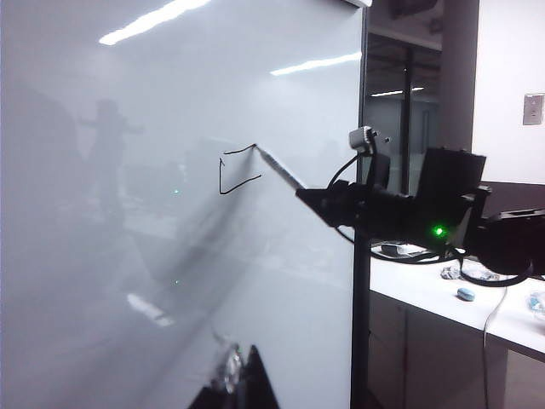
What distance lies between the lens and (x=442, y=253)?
0.415m

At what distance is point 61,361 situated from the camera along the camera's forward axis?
17.15 inches

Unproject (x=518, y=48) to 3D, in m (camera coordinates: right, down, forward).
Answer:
(1.438, -0.949, 2.336)

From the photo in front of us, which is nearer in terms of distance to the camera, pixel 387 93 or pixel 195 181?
pixel 195 181

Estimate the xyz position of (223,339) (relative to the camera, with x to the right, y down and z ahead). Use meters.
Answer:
(-0.085, 0.203, 0.587)

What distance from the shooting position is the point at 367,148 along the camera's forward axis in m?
0.455

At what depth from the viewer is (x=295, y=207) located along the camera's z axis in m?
0.658

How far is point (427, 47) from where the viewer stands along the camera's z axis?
3329 mm

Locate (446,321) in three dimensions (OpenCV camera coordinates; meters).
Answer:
(0.489, 0.340, 1.139)

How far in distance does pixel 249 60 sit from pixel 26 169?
0.323 meters

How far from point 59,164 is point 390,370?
1.785 metres

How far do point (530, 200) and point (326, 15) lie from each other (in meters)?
1.495

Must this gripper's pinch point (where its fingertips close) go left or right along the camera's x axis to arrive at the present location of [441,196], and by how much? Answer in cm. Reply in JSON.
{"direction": "right", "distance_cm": 18.0}

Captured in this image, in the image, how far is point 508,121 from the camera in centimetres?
239.7

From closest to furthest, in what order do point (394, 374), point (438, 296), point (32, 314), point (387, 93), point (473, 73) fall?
point (32, 314)
point (438, 296)
point (394, 374)
point (473, 73)
point (387, 93)

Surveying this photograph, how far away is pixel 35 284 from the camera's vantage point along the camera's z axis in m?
0.409

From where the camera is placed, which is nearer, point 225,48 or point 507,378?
point 225,48

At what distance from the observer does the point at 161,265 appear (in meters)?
0.504

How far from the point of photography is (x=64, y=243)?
42.4cm

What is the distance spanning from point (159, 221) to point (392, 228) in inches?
11.34

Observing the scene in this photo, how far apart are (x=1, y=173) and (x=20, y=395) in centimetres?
23.7

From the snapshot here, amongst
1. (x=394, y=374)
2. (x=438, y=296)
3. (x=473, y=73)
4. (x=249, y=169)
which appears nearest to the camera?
(x=249, y=169)

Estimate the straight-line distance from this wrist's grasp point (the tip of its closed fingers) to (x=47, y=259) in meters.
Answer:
0.399

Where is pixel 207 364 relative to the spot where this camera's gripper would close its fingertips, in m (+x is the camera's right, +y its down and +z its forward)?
(-0.097, 0.196, 0.477)

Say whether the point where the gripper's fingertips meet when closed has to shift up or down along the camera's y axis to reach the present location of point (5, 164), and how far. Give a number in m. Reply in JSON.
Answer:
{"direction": "up", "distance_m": 0.078}

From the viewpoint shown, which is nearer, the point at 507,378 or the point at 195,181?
the point at 195,181
